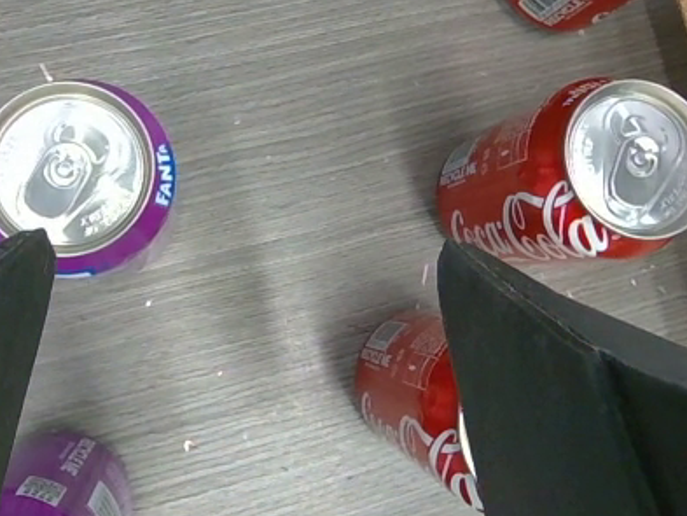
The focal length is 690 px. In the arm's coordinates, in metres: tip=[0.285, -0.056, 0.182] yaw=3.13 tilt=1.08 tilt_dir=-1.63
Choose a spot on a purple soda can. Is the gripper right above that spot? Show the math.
Purple soda can: at (72, 160)
Spot straight below the gripper: (215, 277)
Error right in the image ≈ -0.048 m
Error up in the image ≈ 0.030 m
Image right, in the arm's axes = (cos(yaw), sin(yaw)) = (cos(3.13), sin(3.13)) = (-1.000, 0.012)
Image up, in the arm's axes = (-sin(yaw), cos(yaw)) = (-0.012, -1.000)
Move = error right × image right + error up × image up = -0.048 × (-1.000, 0.012) + 0.030 × (-0.012, -1.000) = (0.048, -0.031) m
Target = tip + move = (0.285, -0.056) + (0.048, -0.031) = (0.333, -0.087) m
Distance to move = √(0.048² + (-0.031)²) = 0.057 m
Lined up (within 0.02 m)? 0.057 ≥ 0.02, so no
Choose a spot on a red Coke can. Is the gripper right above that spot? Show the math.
Red Coke can: at (406, 394)
Spot straight below the gripper: (215, 277)
Error right in the image ≈ 0.064 m
Error up in the image ≈ -0.042 m
Image right, in the arm's axes = (cos(yaw), sin(yaw)) = (cos(3.13), sin(3.13)) = (-1.000, 0.012)
Image up, in the arm's axes = (-sin(yaw), cos(yaw)) = (-0.012, -1.000)
Move = error right × image right + error up × image up = 0.064 × (-1.000, 0.012) + (-0.042) × (-0.012, -1.000) = (-0.063, 0.043) m
Target = tip + move = (0.285, -0.056) + (-0.063, 0.043) = (0.222, -0.013) m
Distance to move = √((-0.063)² + 0.043²) = 0.076 m
Lined up (within 0.02 m)? 0.076 ≥ 0.02, so no
